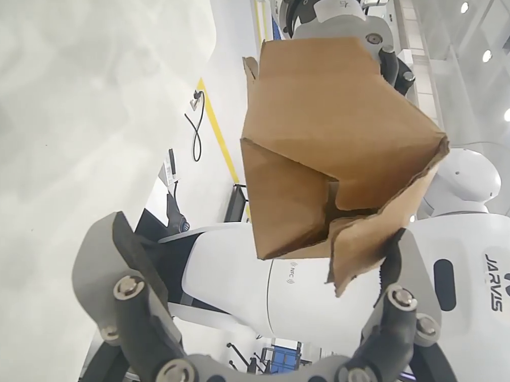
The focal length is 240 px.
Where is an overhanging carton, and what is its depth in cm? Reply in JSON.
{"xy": [341, 157], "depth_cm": 9.1}
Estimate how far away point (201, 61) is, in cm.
48.7
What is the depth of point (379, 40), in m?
0.163
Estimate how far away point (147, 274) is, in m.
0.089
